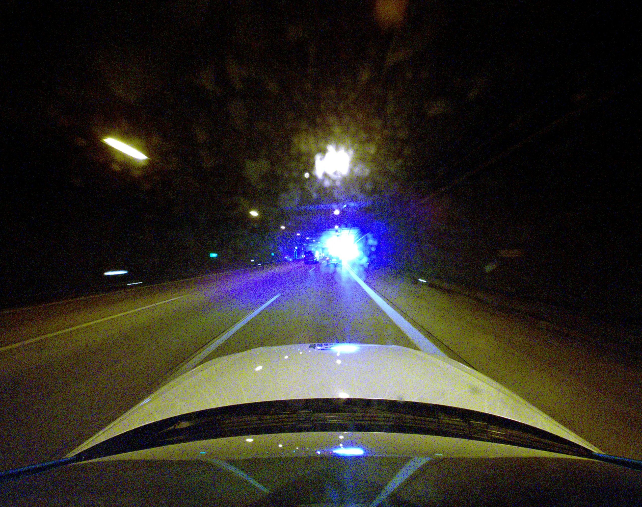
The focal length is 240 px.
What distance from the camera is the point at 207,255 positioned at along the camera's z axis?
2108cm

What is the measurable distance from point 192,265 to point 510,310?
19650mm

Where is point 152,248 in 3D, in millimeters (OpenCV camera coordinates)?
(-10515, -206, 14642)

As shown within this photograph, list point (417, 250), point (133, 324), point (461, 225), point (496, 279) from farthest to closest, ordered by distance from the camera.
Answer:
point (417, 250) > point (461, 225) > point (496, 279) > point (133, 324)

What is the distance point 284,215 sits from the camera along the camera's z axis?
2620 cm

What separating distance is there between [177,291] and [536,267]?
40.7ft

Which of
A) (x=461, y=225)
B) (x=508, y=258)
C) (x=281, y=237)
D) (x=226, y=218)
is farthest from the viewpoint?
(x=281, y=237)

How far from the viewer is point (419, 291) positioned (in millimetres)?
9385

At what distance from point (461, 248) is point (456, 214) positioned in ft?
4.64

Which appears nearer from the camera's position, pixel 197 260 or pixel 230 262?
pixel 197 260

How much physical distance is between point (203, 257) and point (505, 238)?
67.4 feet

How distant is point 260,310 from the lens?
6494mm

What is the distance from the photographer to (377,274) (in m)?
16.7

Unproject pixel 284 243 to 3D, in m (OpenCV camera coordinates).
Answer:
(-8.68, -1.88, 51.44)

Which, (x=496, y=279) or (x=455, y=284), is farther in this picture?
(x=455, y=284)

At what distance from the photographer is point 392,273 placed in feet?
55.6

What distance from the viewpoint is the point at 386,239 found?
74.8 feet

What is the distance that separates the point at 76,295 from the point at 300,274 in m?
11.5

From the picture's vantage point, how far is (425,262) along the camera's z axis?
44.4 ft

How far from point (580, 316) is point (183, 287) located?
13788 millimetres

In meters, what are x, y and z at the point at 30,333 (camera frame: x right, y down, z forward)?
(-5.84, 1.60, 4.75)

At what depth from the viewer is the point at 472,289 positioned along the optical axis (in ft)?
27.8

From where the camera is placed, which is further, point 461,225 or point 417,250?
point 417,250
